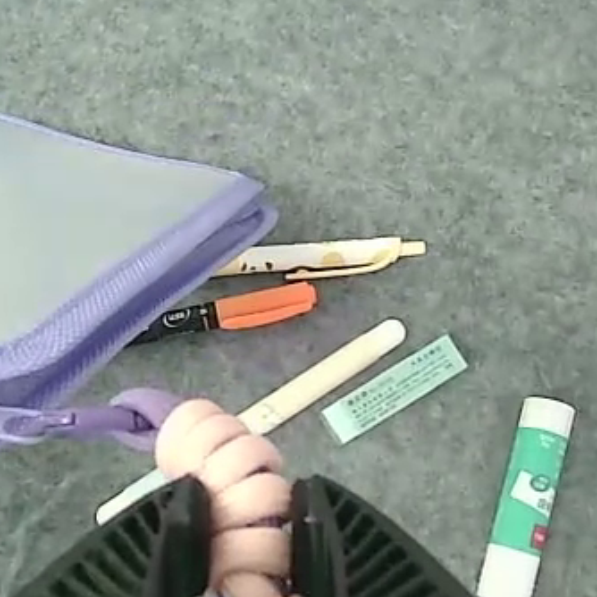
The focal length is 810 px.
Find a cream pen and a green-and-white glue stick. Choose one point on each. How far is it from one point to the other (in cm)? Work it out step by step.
Cream pen: pixel (313, 258), depth ~ 33.8 cm
Green-and-white glue stick: pixel (531, 501), depth ~ 31.4 cm
Offset in the image plane ~ 12.8 cm
Depth offset = 33.8 - 31.4 = 2.4 cm
Total distance = sqrt(offset in the image plane**2 + depth offset**2) = sqrt(12.8**2 + 2.4**2) = 13.0 cm
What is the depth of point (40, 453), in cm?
32.8
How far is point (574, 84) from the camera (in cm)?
35.7
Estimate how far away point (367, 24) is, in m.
0.360
